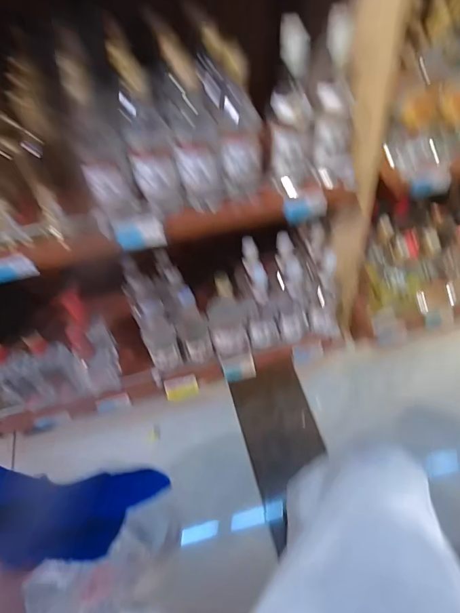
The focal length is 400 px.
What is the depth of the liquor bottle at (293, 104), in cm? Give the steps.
Edges: (287, 14), (291, 196)
Physical size ≈ 33.3 cm
Size in the image = √((291 − 287)² + (196 − 14)²) = 182 px
Depth = focal length × physical size / size in the image = 400 × 33.3 / 182 = 73.2 cm
